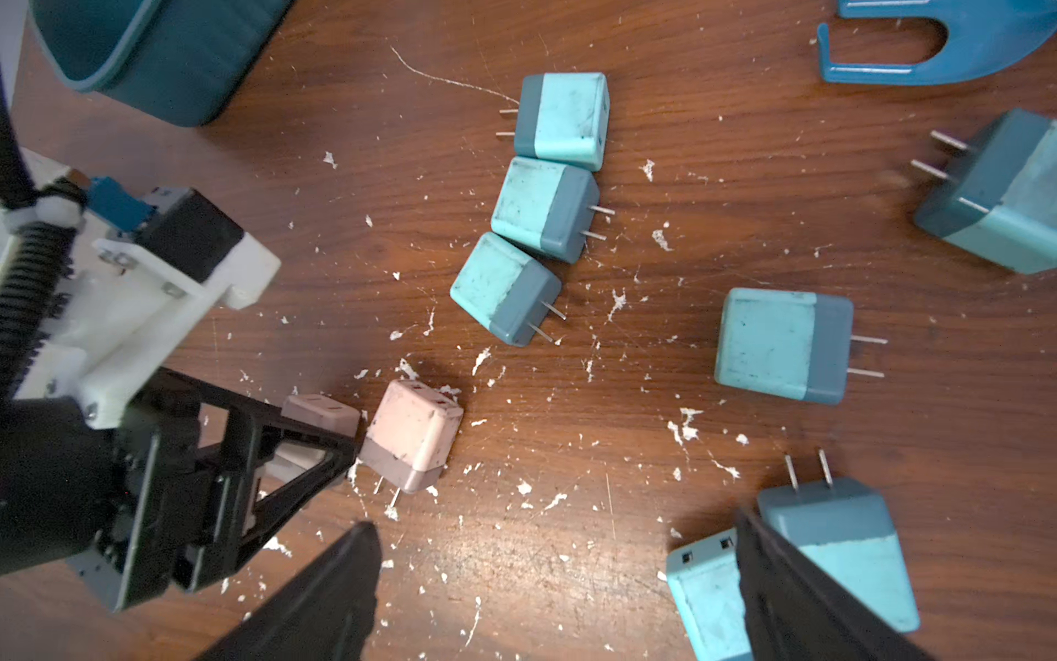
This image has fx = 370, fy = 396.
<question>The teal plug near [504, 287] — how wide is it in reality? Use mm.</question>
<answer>Approx. 50 mm.</answer>
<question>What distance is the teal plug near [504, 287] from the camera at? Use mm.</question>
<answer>Approx. 191 mm.</answer>
